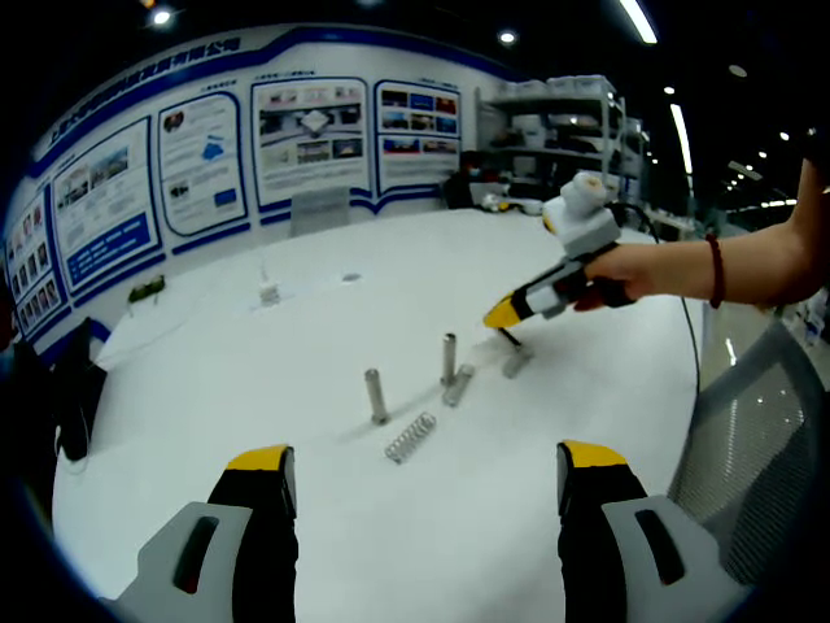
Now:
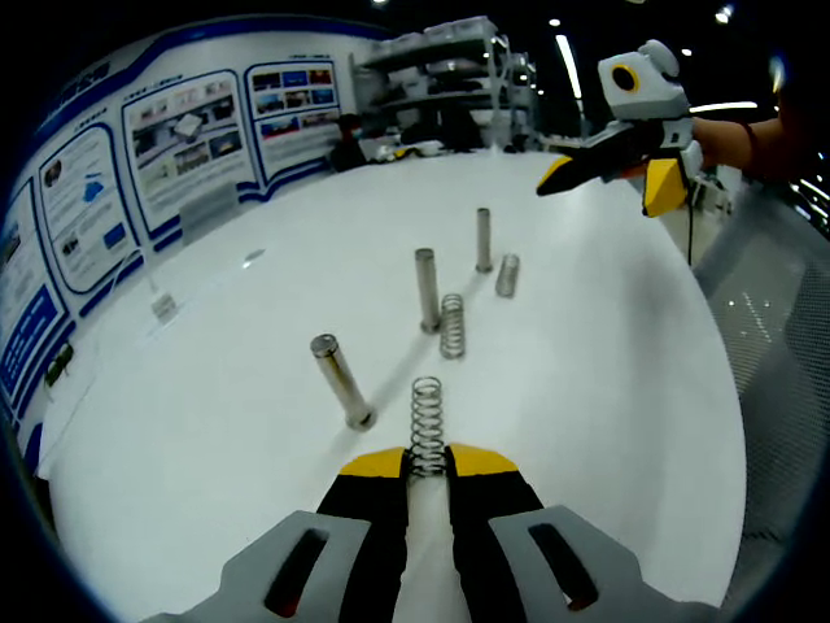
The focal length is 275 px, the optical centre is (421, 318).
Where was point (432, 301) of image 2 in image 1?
[450, 366]
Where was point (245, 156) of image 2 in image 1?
[364, 164]
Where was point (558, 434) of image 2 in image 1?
[482, 472]
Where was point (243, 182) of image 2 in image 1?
[357, 188]
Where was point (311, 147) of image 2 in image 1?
[428, 172]
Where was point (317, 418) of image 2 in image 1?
[356, 410]
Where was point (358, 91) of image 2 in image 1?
[480, 128]
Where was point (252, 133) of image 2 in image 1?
[374, 144]
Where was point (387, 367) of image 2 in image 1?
[409, 396]
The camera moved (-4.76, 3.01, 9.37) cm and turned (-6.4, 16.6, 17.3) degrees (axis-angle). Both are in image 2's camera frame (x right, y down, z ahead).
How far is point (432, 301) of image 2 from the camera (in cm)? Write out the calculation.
Match in image 1: (450, 366)
Lens distortion: small
With the camera's turn undone = (450, 366) rotated by (6.4, -16.6, -17.3) degrees = (379, 337)
Parallax in x = 379 − 432 = -53 px
Pixels from centre = 379 − 421 = -42 px
Depth = (focal length × move right − pixels from centre × move ahead) ÷ parallax = (275 × (-4.76) − (-42) × 9.37) ÷ (-53) = (-1309 − (-393.54)) ÷ (-53) = -915.46 ÷ (-53) = 17.3 cm
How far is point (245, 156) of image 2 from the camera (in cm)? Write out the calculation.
Match in image 1: (364, 164)
Lens distortion: too large to triangulate
Depth ≈ 153.6 cm
